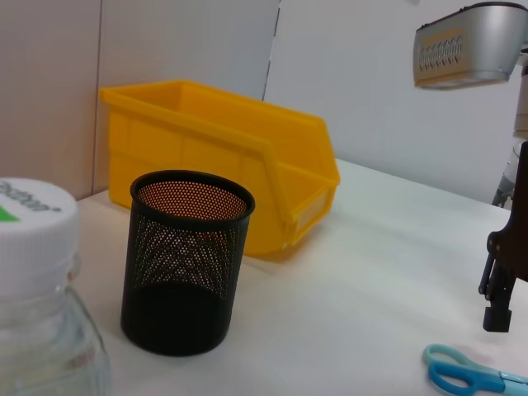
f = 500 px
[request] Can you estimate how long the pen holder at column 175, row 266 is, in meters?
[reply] 0.128 m.
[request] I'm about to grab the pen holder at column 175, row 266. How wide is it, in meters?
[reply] 0.074 m.
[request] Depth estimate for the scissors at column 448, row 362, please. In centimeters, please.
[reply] 37.9 cm.
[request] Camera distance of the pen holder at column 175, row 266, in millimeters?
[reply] 314 mm.
